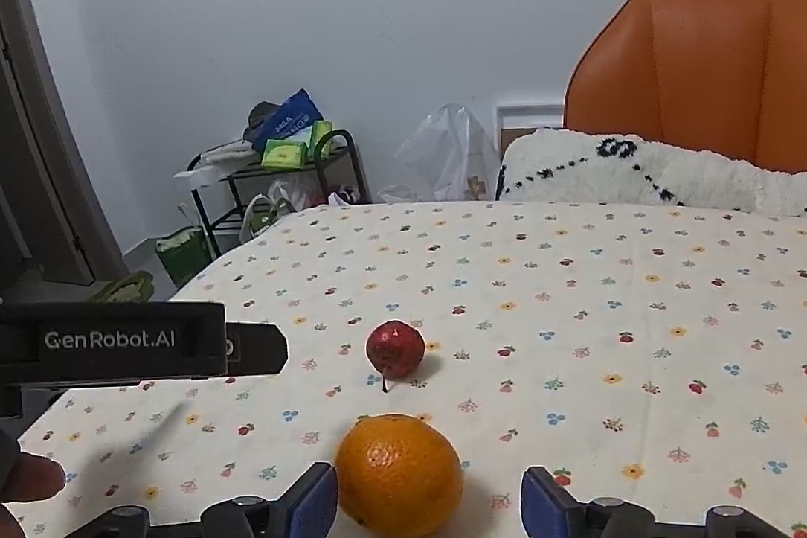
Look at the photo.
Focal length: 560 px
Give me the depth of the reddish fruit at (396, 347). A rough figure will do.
10 in
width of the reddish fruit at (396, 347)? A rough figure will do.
1 in
